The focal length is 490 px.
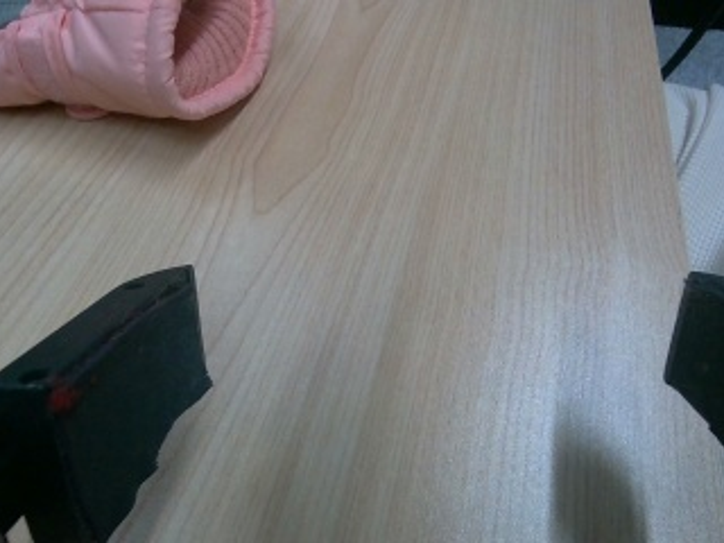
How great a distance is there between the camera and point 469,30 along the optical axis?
20.9 centimetres

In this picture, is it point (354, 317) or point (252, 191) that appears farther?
point (252, 191)

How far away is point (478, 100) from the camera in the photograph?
0.592ft

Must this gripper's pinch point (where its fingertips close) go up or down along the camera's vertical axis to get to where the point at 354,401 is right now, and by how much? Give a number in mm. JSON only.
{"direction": "down", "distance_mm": 24}

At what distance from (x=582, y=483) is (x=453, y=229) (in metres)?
0.074

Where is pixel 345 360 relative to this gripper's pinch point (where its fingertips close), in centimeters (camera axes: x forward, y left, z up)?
(0.9, 2.0, -1.5)

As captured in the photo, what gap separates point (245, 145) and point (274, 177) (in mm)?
20

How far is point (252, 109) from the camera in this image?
182 millimetres

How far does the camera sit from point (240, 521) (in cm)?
10.1

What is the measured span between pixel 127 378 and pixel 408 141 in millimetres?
124

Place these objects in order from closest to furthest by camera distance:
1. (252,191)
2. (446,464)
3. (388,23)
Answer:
(446,464), (252,191), (388,23)

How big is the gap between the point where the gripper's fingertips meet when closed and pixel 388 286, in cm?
2.4

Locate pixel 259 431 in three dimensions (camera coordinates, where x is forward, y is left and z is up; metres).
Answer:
(0.112, 0.023, -0.036)

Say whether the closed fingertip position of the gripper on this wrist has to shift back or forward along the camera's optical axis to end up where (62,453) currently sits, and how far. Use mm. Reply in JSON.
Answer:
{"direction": "back", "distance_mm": 52}

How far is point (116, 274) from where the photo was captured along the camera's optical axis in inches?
5.53

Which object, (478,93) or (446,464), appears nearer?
(446,464)

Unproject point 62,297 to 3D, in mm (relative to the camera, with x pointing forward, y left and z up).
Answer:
(137, 81, -7)

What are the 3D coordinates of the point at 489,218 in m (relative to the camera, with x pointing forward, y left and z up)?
(0.146, -0.039, 0.016)

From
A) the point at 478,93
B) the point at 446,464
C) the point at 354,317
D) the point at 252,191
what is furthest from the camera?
the point at 478,93

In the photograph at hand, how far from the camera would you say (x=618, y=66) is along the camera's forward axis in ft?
0.625

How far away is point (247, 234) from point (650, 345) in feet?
0.373

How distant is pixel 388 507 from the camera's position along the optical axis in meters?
0.101

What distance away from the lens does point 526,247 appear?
0.457 feet

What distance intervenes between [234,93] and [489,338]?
0.121 metres

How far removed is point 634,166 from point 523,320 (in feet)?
0.245

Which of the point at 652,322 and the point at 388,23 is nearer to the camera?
the point at 652,322

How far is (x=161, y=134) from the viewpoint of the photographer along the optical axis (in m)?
0.177
